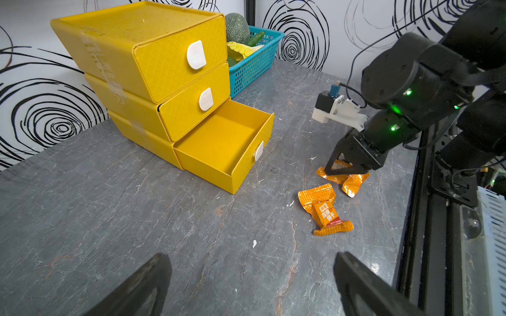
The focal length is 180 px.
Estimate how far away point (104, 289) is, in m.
0.249
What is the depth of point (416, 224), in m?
0.309
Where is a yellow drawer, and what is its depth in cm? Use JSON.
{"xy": [129, 43], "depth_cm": 21.8}
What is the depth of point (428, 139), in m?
0.438
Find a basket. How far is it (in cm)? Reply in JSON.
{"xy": [246, 70], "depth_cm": 53.7}
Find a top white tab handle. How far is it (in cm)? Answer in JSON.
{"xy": [195, 56], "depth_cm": 28.2}
